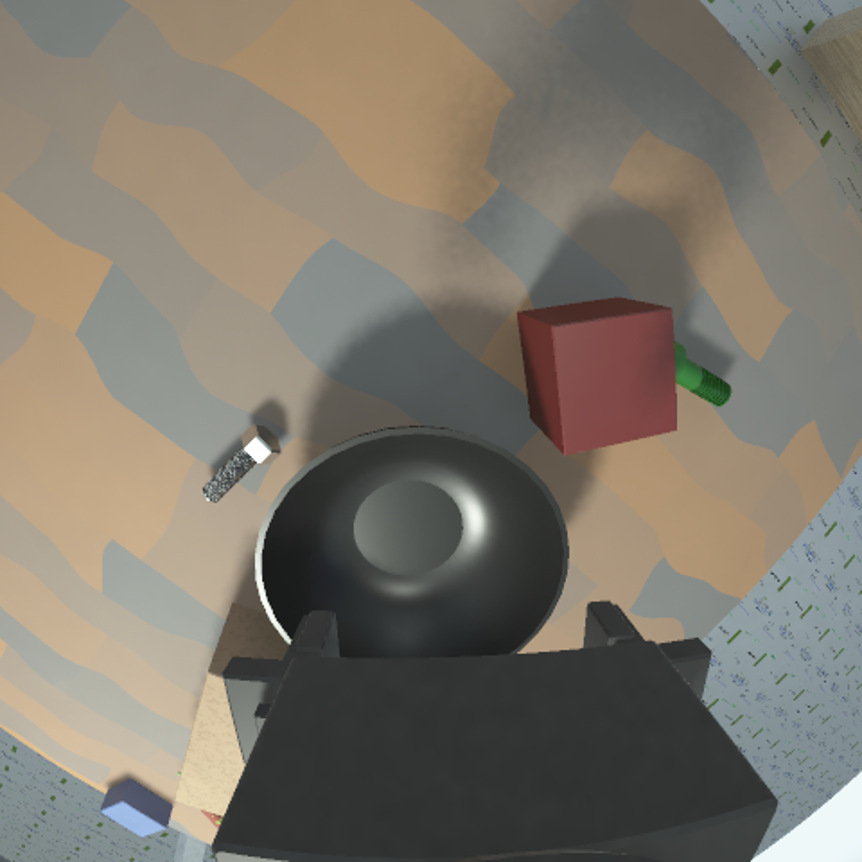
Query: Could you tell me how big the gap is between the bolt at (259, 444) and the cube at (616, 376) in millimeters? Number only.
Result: 133
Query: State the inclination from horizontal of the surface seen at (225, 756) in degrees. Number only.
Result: 0
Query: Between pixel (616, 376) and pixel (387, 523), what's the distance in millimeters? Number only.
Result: 148
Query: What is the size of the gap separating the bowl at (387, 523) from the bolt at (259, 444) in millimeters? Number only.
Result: 24
